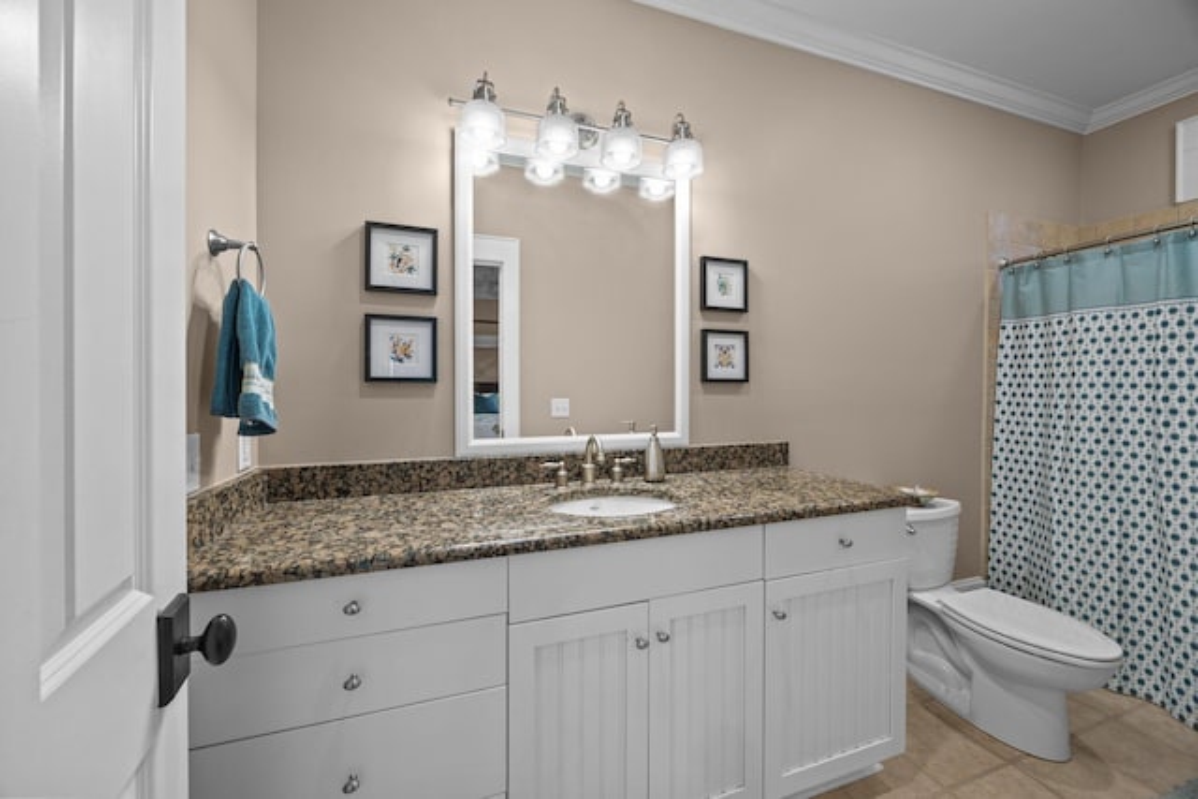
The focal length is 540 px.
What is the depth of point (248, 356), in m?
1.171
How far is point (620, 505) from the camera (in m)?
1.685
